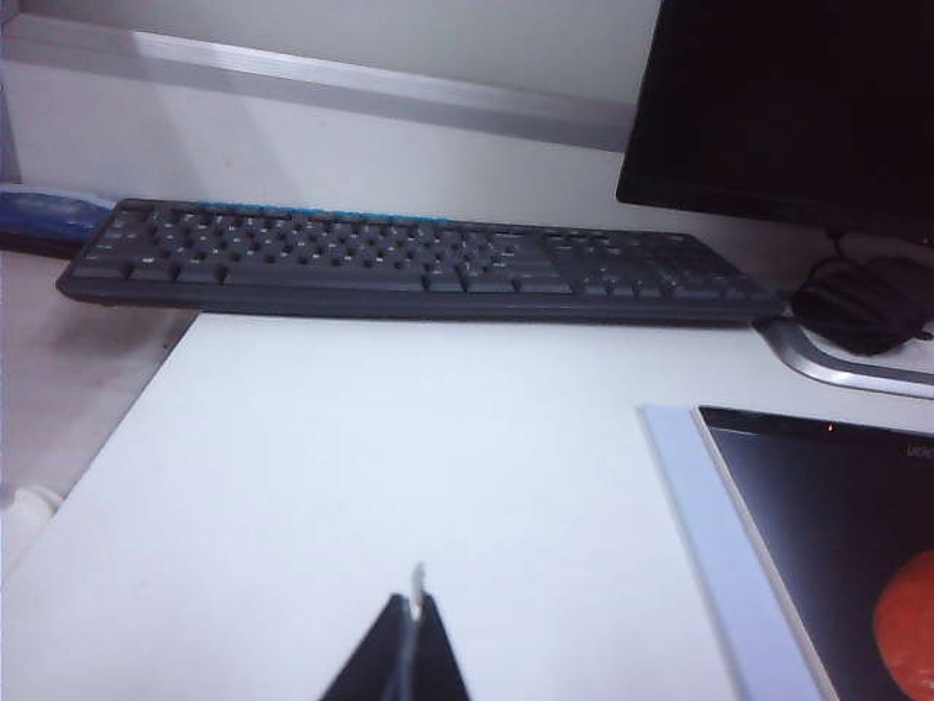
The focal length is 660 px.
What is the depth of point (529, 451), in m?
0.301
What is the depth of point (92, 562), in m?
0.216
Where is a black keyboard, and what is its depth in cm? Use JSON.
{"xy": [409, 263], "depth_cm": 41.1}
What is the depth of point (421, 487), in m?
0.270
